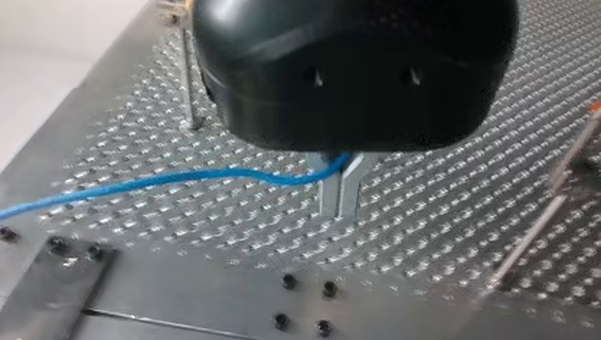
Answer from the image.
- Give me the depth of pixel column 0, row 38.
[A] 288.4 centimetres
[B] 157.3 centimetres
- B
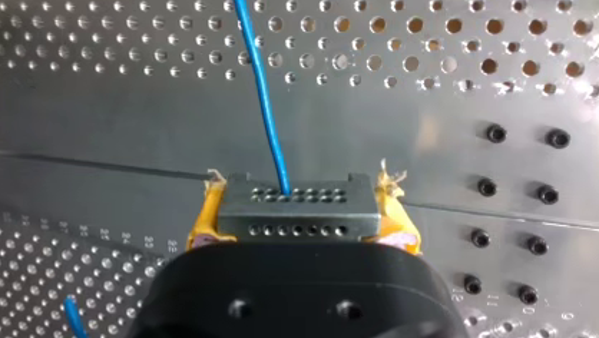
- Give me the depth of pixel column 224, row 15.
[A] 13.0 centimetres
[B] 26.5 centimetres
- B
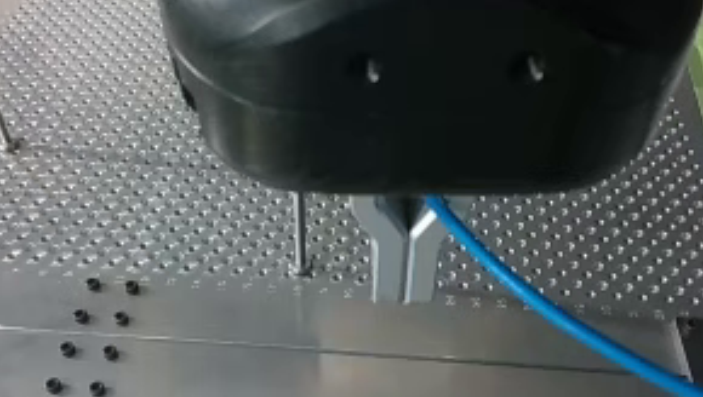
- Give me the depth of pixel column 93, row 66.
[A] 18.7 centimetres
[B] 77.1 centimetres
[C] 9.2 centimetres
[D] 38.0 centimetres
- B
